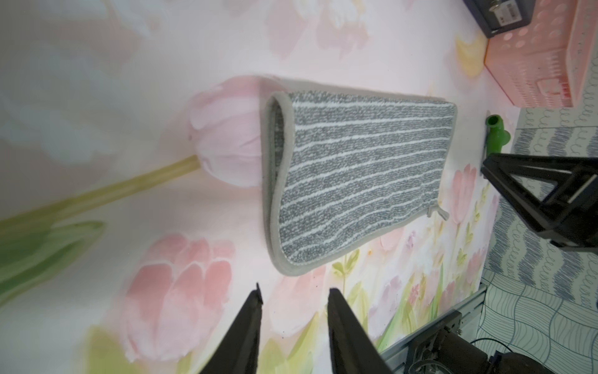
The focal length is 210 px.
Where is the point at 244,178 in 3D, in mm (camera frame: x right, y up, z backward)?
(-33, 2, -134)

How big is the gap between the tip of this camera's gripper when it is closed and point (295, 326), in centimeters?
10.6

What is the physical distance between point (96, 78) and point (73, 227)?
0.063 metres

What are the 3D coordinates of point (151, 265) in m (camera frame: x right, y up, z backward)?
(-0.077, -0.042, -0.112)

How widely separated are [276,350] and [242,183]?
13.4 cm

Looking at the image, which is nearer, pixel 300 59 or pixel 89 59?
pixel 89 59

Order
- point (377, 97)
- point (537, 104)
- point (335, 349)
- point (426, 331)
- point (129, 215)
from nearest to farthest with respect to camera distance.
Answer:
point (335, 349)
point (129, 215)
point (377, 97)
point (426, 331)
point (537, 104)

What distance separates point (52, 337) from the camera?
95mm

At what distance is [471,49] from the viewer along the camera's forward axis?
0.291m

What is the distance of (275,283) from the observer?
0.160 meters

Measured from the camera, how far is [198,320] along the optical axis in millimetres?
131

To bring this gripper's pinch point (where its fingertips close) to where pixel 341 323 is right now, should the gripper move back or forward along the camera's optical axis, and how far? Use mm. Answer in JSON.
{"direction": "back", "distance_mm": 22}

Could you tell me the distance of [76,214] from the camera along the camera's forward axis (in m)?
0.093

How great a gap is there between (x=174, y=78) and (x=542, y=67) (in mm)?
463

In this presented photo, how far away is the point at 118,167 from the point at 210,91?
57 mm

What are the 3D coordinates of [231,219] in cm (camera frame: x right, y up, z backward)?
(-4.1, -2.2, -13.3)

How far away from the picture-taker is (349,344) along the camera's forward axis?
0.065 metres

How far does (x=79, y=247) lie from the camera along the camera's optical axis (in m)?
0.095

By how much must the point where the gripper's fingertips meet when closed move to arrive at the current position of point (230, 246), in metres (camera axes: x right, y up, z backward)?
(-0.042, 0.012, -0.041)

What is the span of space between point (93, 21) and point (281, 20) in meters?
0.093

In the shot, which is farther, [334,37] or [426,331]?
[426,331]

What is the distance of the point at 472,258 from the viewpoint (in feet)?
1.446

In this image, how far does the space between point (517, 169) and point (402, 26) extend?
0.615 feet

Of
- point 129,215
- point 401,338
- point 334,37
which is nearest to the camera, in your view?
point 129,215

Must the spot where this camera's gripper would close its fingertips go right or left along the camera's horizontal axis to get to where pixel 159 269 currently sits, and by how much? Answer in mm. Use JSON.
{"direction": "left", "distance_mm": 75}

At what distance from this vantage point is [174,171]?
112 millimetres

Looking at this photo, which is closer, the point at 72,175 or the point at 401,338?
the point at 72,175
